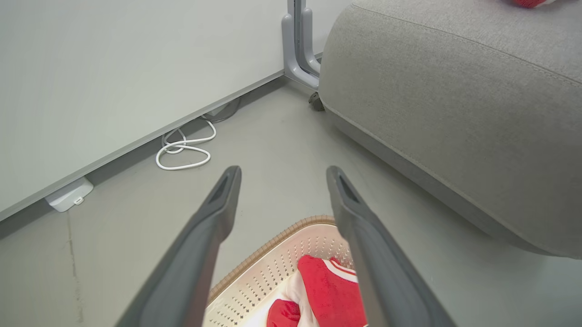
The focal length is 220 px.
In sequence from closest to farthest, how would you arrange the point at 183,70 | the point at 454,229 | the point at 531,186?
1. the point at 531,186
2. the point at 454,229
3. the point at 183,70

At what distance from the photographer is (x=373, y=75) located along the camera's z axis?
0.40 meters

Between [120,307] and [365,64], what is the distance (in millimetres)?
638

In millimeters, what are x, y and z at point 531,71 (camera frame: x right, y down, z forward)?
(290, -103, 250)

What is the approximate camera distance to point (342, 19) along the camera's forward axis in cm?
43.1

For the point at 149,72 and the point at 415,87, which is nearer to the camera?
the point at 415,87

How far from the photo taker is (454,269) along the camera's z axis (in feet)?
1.33

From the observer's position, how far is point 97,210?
0.52 m

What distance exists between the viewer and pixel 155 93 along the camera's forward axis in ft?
1.72

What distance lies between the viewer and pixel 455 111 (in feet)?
1.05

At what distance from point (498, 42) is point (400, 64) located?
0.12m

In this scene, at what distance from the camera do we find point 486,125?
29.6 cm

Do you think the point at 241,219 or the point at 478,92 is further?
the point at 241,219

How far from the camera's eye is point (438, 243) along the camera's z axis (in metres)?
0.44

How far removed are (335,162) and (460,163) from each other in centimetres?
28.7

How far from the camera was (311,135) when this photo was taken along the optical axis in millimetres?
657

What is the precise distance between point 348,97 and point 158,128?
0.49m

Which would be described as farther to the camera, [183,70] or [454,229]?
[183,70]

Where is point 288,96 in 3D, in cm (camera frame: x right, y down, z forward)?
(-0.9, -21.2, 77.9)

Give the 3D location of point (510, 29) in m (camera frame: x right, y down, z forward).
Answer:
(0.288, -0.168, 0.272)

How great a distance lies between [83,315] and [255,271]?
1.208ft

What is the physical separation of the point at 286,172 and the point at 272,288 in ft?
0.89

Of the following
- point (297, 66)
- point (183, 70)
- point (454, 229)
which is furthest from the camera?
point (297, 66)
